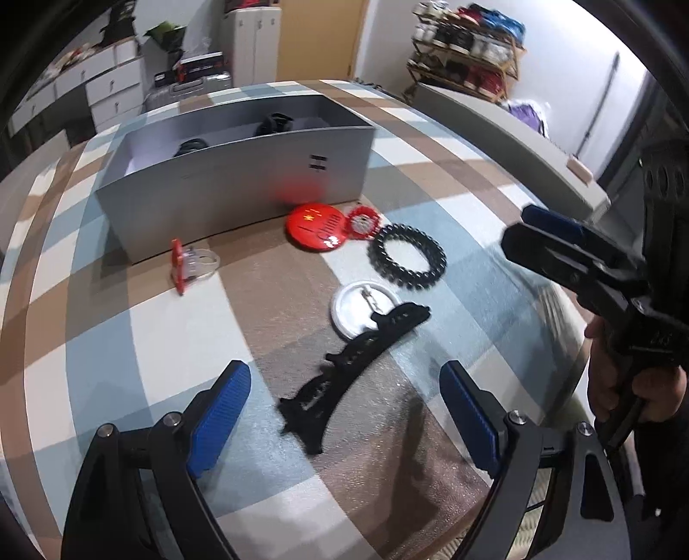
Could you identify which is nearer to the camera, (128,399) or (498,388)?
(128,399)

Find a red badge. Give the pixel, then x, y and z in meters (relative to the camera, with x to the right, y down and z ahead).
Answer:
(317, 226), at (-0.018, -0.045, 0.170)

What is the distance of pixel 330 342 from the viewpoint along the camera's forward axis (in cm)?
13.5

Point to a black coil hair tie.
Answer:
(407,255)

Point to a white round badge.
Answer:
(358,308)

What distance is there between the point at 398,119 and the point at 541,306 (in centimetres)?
34.3

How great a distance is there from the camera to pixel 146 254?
139 millimetres

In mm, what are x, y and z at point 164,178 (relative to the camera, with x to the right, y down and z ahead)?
(-98, -63, 110)

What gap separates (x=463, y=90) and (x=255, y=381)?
1.73 m

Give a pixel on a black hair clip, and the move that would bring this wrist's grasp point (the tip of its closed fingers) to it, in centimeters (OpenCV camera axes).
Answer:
(345,366), offset (0.0, 0.0, -0.4)

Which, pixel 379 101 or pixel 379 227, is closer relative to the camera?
pixel 379 227

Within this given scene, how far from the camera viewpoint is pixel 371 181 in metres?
0.22

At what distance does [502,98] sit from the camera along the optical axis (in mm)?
937

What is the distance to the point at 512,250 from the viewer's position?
0.333 ft

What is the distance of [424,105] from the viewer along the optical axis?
0.43 metres

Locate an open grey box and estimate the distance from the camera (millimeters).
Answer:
[233, 190], 143 millimeters

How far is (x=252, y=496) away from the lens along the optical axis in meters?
0.09

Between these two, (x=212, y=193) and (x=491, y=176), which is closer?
(x=212, y=193)

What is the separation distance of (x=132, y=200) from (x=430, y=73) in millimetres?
1734

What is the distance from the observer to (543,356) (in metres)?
0.15

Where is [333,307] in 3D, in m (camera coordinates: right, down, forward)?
(-0.006, 0.007, 0.144)

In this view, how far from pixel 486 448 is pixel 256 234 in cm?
17.1
